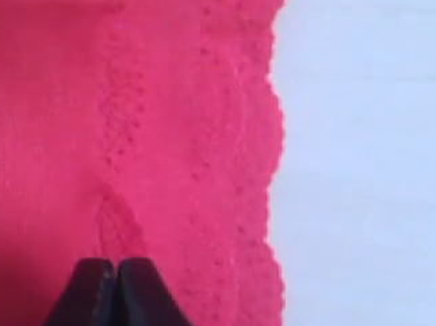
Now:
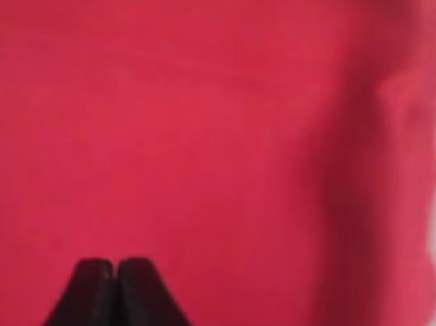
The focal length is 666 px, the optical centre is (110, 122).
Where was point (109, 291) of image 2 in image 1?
on the gripper
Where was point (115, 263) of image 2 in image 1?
on the gripper
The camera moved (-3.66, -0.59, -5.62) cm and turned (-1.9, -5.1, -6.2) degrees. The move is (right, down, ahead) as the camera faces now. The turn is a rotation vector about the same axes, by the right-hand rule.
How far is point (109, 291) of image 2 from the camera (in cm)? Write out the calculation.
Same point in image 1: it moves with the camera, so can't triangulate
Depth by eye ≈ 10.2 cm
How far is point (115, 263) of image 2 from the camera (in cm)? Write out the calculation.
Same point in image 1: it moves with the camera, so can't triangulate
Depth by eye ≈ 20.5 cm
